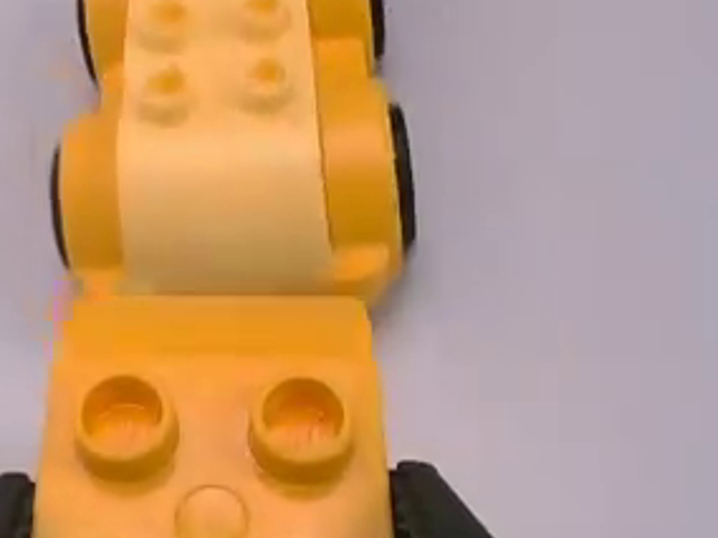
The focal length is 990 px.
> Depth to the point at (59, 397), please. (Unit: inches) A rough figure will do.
4 inches
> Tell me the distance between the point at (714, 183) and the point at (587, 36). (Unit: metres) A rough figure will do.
0.04 metres
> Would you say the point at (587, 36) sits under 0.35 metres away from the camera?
yes
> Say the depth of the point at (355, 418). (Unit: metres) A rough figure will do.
0.10 metres
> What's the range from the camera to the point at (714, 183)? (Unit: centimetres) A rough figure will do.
19 centimetres
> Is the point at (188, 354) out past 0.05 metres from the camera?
yes
